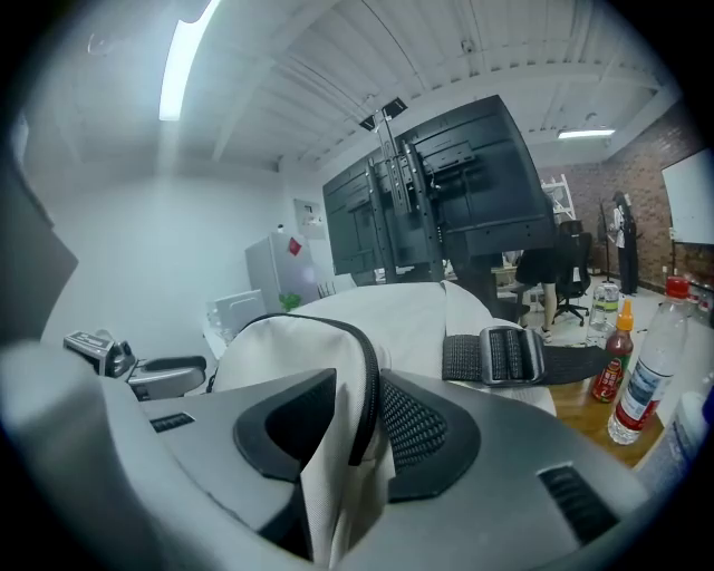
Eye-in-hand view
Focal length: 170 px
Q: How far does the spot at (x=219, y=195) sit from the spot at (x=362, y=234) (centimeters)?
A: About 192.3 centimeters apart.
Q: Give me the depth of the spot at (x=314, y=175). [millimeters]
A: 2425 millimeters or so.
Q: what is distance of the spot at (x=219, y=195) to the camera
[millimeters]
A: Its depth is about 1535 millimeters.
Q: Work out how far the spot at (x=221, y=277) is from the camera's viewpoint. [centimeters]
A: Depth: 153.8 centimeters.
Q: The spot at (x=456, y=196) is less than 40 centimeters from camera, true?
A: No.
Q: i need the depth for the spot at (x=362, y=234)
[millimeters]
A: Looks like 971 millimeters.
